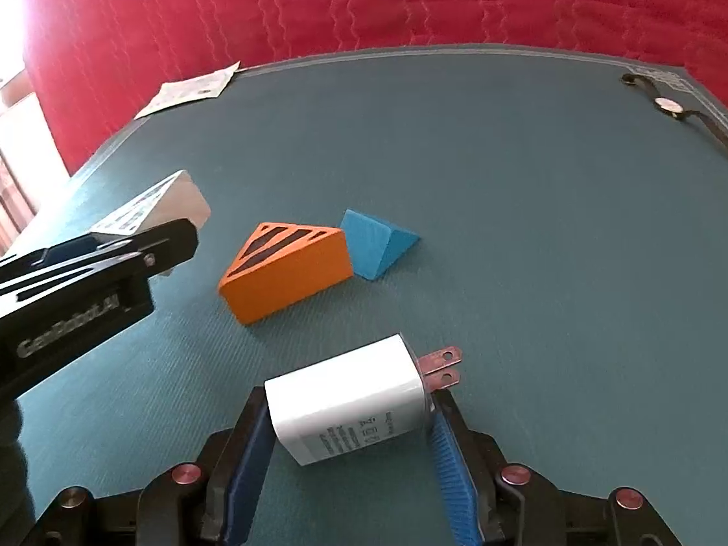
Between the orange block at <284, 261> and the white charger at <356, 399>, the object deeper in the scene is the orange block.
A grasp on the orange block at <284, 261> requires a jaw opening of about 0.04 meters.
The white charger at <356, 399> and the orange block at <284, 261> are 0.08 meters apart.
The maximum extent of the orange block at <284, 261> is roughly 0.06 meters.
Along its longest axis, the white charger at <356, 399> measures 0.06 meters.
